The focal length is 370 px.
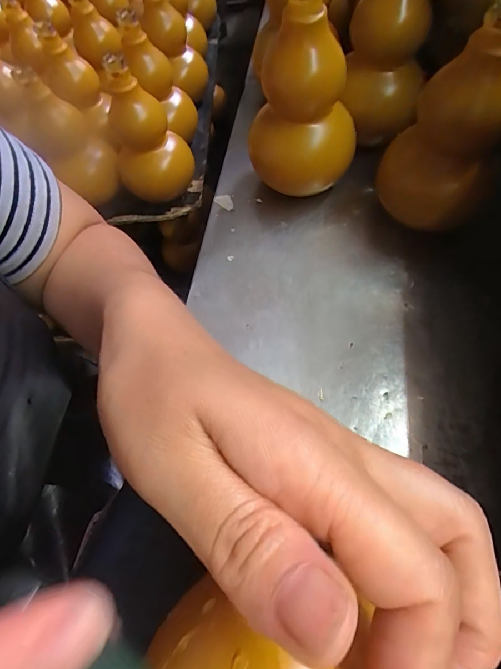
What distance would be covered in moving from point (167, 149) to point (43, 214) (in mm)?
301

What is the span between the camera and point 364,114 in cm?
34.6

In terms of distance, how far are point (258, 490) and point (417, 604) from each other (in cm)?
4.0

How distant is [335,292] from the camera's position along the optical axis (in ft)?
1.108

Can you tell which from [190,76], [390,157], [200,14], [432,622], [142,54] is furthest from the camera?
[200,14]

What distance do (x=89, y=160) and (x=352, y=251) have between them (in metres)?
0.387

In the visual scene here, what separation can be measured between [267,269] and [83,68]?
1.337 ft

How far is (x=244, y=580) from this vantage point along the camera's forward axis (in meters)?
0.078

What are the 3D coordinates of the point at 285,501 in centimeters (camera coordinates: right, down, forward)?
(0.8, 4.0, 8.8)

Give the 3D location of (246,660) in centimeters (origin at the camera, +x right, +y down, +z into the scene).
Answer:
(-0.1, 7.7, 9.0)

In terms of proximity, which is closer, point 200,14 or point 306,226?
point 306,226

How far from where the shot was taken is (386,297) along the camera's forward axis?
324 mm

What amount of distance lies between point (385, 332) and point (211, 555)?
26.4 centimetres

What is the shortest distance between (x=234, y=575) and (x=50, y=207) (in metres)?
0.237

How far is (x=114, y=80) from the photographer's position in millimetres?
398

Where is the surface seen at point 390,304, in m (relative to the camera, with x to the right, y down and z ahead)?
(0.124, -0.027, 0.321)

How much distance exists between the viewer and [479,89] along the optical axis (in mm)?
221

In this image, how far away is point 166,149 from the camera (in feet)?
1.539

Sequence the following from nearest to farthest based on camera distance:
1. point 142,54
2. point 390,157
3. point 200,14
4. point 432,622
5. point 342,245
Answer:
point 432,622
point 390,157
point 342,245
point 142,54
point 200,14

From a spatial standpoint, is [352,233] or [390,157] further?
[352,233]

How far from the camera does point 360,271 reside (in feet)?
1.130

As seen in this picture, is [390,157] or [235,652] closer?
[235,652]

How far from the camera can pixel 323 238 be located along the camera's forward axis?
0.362m
